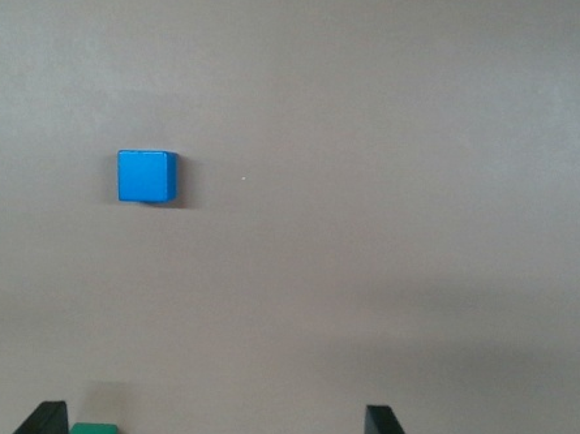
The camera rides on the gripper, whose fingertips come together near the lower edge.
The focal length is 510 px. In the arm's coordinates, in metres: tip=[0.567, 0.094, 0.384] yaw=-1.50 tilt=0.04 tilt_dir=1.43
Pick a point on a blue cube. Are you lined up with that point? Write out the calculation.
Blue cube: at (145, 170)
Where the gripper would land: (255, 250)
Offset right in the image ≈ -0.104 m
Offset up in the image ≈ 0.088 m
Image right, in the arm's axes = (cos(yaw), sin(yaw)) = (cos(-1.50), sin(-1.50)) = (0.071, -0.997)
Image up, in the arm's axes = (-sin(yaw), cos(yaw)) = (0.997, 0.071)
Move = offset right · image right + offset up · image up = -0.104 · (0.071, -0.997) + 0.088 · (0.997, 0.071) = (0.080, 0.110) m
Target = tip + move = (0.567, 0.094) + (0.080, 0.110) = (0.647, 0.204) m
Distance to move = √(0.080² + 0.110²) = 0.136 m
Lined up (within 0.02 m)? 0.136 ≥ 0.02, so no
